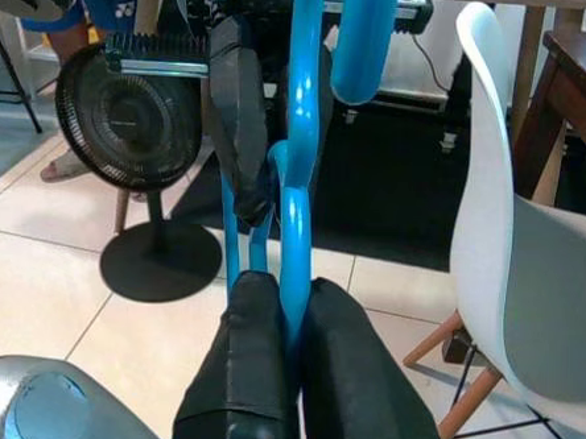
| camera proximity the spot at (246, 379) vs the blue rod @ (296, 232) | spot at (246, 379) |
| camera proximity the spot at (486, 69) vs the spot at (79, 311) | spot at (486, 69) |
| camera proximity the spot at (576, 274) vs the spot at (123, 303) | spot at (576, 274) |
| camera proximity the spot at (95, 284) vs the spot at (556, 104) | spot at (556, 104) |
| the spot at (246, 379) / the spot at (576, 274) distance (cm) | 86.9 |
